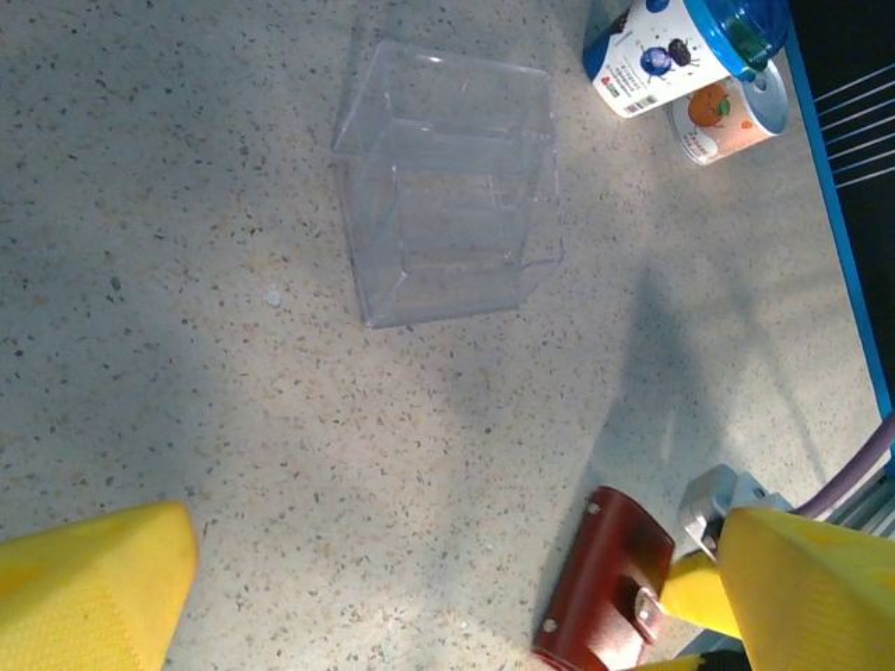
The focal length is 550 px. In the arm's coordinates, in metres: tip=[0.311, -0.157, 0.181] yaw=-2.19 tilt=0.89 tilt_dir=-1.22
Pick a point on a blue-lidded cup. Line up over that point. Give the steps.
Blue-lidded cup: pixel (657, 49)
Going straight down, the gripper lands at: (228, 487)
Error right in the image: about 0.232 m
Error up in the image: about 0.279 m
Image right, in the arm's axes = (cos(yaw), sin(yaw)) = (cos(-2.19), sin(-2.19)) = (-0.580, -0.814)
Image up, in the arm's axes = (-sin(yaw), cos(yaw)) = (0.814, -0.580)
Move = error right * image right + error up * image up = 0.232 * (-0.580, -0.814) + 0.279 * (0.814, -0.580) = (0.093, -0.351) m
Target = tip + move = (0.311, -0.157) + (0.093, -0.351) = (0.404, -0.508) m
Distance to move = sqrt(0.093^2 + (-0.351)^2) = 0.363 m
Already lined up (within 0.02 m)? 0.363 >= 0.02, so no
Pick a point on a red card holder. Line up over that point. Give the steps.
Red card holder: pixel (602, 587)
Going straight down, the gripper lands at: (228, 487)
Error right in the image: about 0.201 m
Error up in the image: about -0.058 m
Image right, in the arm's axes = (cos(yaw), sin(yaw)) = (cos(-2.19), sin(-2.19)) = (-0.580, -0.814)
Image up, in the arm's axes = (-sin(yaw), cos(yaw)) = (0.814, -0.580)
Move = error right * image right + error up * image up = 0.201 * (-0.580, -0.814) + (-0.058) * (0.814, -0.580) = (-0.164, -0.130) m
Target = tip + move = (0.311, -0.157) + (-0.164, -0.130) = (0.147, -0.287) m
Distance to move = sqrt((-0.164)^2 + (-0.130)^2) = 0.209 m
Already lined up (within 0.02 m)? 0.209 >= 0.02, so no
